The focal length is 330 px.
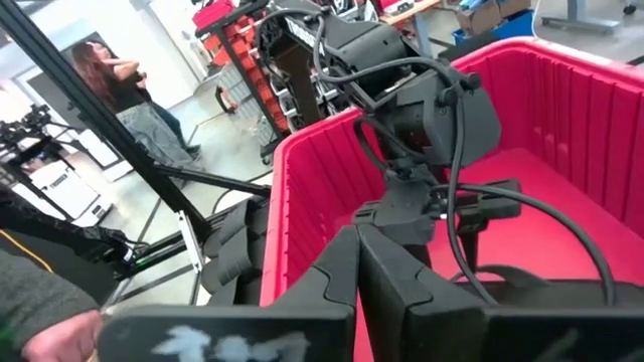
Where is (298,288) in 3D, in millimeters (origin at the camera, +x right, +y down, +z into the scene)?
(-5, 21, 64)

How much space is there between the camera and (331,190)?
60.5cm

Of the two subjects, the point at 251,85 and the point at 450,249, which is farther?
the point at 251,85

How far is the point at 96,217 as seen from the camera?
3.63 m

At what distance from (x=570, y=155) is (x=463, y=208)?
0.854 ft

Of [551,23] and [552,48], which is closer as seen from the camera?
[552,48]

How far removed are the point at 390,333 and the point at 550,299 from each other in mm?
399

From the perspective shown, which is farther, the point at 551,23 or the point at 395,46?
the point at 551,23

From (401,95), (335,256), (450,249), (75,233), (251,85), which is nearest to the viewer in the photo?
(335,256)

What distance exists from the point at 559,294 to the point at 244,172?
291.6 cm

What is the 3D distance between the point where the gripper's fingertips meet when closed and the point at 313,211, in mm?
437

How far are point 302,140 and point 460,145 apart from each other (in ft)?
1.12

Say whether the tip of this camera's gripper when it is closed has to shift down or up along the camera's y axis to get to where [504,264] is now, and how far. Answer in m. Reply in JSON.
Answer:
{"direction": "down", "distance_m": 0.090}

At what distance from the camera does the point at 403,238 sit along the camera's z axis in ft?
0.98

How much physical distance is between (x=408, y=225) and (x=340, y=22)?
224 millimetres

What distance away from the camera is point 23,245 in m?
2.11

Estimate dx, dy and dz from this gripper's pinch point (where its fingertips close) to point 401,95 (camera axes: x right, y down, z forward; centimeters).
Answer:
(5.5, -9.2, 16.1)

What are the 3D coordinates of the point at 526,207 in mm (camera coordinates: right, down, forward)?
(306, 36, 483)

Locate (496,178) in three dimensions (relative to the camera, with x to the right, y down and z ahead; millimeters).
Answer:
(295, -9, 549)

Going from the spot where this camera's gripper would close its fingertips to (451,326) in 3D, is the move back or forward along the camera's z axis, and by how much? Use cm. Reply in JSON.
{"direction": "back", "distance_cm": 6.6}

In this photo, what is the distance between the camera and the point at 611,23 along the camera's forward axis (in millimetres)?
2371

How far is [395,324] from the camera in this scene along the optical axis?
6.5 centimetres

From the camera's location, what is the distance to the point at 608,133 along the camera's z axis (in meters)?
0.38

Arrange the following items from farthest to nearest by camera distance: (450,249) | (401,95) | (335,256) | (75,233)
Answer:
(75,233) → (450,249) → (401,95) → (335,256)

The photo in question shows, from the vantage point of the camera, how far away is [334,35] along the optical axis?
331 millimetres

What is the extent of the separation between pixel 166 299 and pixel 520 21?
3.48 metres

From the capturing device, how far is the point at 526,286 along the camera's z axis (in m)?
0.39
